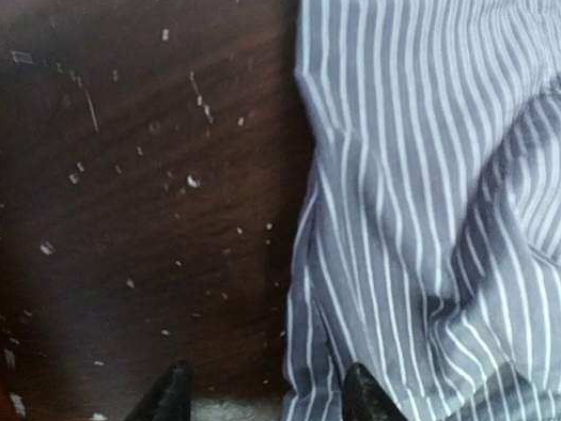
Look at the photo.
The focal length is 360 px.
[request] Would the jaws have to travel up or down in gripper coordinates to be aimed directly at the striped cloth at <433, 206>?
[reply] Up.
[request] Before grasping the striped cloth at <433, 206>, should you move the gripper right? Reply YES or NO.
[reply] YES.
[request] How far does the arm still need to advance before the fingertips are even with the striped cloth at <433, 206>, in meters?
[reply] Approximately 0.036m.
